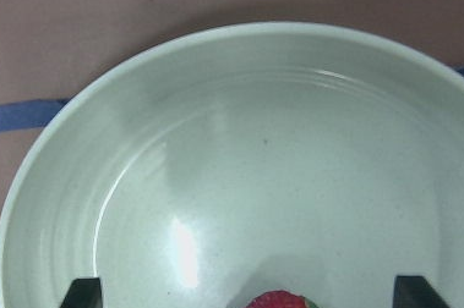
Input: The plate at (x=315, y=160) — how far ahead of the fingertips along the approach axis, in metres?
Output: 0.051 m
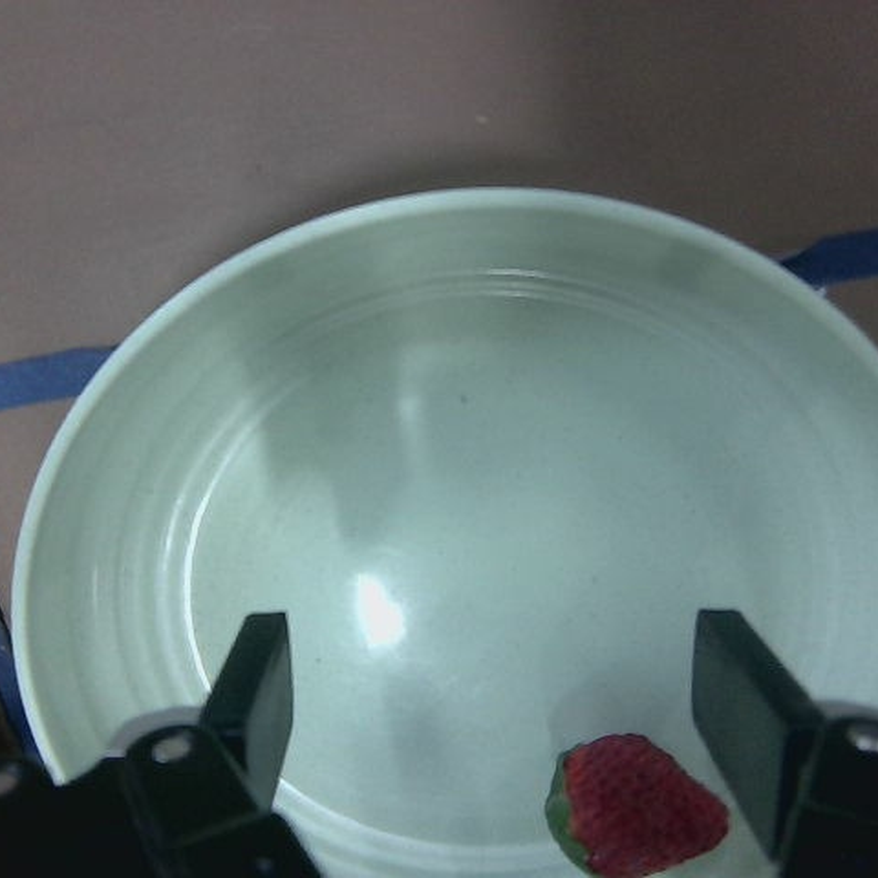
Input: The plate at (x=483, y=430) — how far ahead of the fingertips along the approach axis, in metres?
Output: 0.031 m
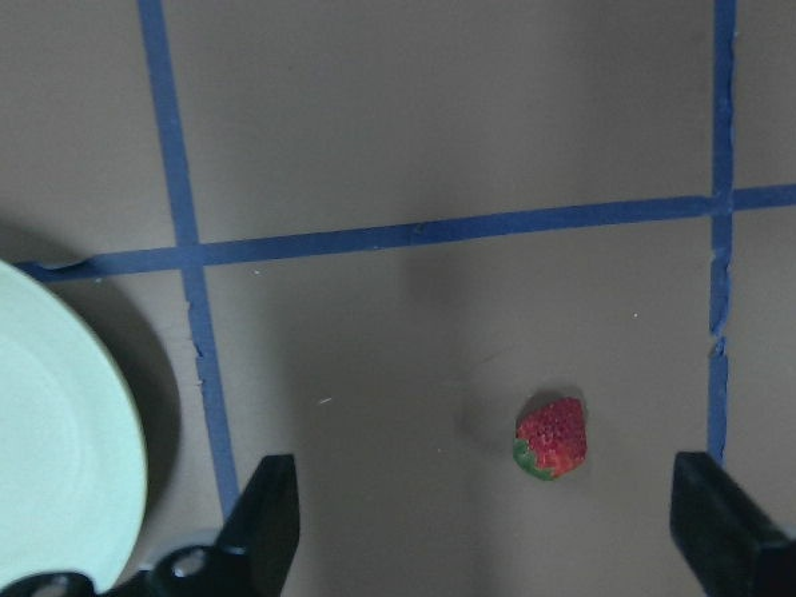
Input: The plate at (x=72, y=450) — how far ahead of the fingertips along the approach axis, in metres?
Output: 0.109 m
